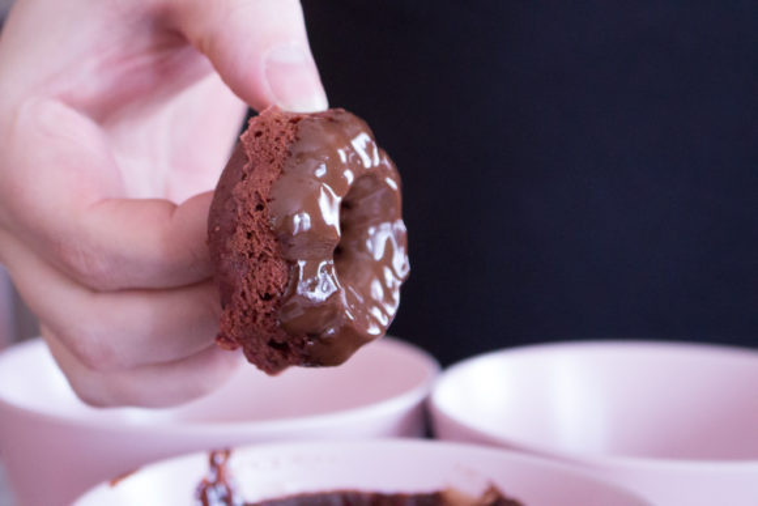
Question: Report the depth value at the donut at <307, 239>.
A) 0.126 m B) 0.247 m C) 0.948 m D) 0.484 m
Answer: B

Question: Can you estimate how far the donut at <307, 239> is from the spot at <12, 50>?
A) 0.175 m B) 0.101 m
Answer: B

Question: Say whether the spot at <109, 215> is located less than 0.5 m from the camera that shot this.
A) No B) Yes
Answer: B

